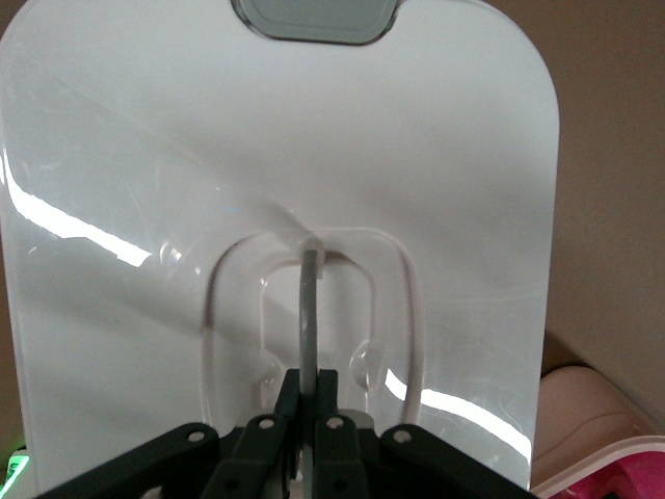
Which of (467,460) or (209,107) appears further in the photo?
(209,107)

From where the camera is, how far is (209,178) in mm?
191

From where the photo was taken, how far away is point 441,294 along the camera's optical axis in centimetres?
21.4

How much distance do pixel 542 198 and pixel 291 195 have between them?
12.8cm

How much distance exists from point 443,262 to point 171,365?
148 mm

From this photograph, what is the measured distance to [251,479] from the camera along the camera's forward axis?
0.290ft

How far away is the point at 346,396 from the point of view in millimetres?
218

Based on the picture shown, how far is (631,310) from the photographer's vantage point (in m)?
0.436

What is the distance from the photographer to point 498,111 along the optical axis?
0.194 m

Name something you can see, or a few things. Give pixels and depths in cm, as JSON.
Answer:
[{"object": "pink tub", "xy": [613, 458], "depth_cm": 37.2}]

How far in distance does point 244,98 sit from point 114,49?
0.057 metres

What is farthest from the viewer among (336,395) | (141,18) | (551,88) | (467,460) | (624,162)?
(624,162)

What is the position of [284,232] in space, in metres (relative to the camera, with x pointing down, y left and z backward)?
(-0.011, 0.026, -0.200)

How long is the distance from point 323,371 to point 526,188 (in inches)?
5.38

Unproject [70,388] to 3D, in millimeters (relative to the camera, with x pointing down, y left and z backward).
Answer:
(65, 129, -194)

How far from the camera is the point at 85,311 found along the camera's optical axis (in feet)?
0.623

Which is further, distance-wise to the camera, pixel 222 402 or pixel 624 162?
pixel 624 162

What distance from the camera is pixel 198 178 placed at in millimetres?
190
